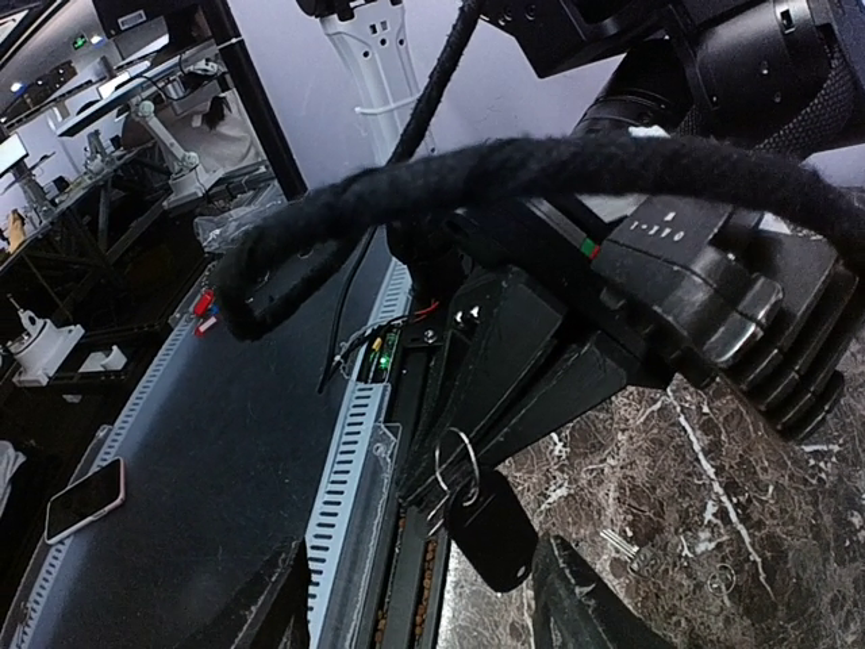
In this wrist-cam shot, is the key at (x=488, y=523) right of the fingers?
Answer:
Yes.
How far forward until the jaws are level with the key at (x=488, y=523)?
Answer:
20 millimeters.
